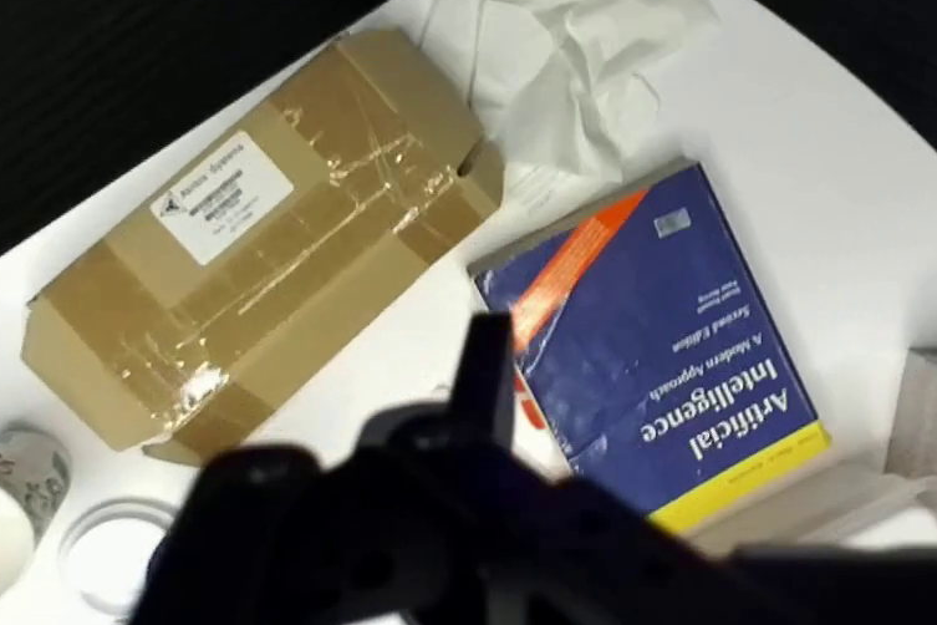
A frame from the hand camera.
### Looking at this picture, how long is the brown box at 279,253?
approximately 31.7 centimetres

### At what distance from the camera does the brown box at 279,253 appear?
approximately 57.3 centimetres

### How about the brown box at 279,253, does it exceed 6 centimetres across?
yes

